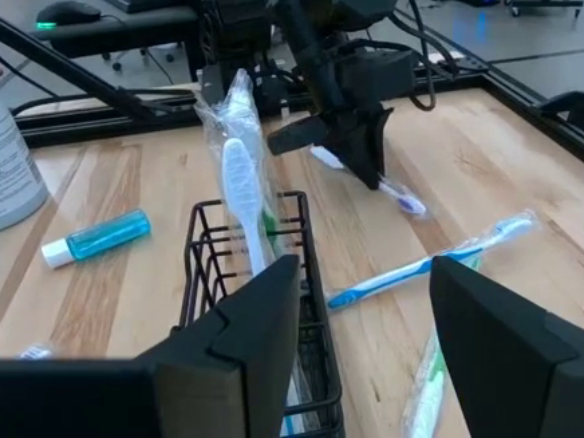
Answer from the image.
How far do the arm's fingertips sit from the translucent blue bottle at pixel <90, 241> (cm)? 35.9 cm.
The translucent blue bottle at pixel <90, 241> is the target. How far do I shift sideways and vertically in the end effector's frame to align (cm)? Left by 22.2 cm and down by 11.8 cm.
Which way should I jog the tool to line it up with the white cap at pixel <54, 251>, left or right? Left.
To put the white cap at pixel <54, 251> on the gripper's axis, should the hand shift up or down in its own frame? Down.
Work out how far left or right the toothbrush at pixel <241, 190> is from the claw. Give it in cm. Left by 4.2 cm.
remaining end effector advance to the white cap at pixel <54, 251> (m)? 0.245 m.
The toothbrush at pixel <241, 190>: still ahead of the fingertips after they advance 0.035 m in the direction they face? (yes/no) Yes.
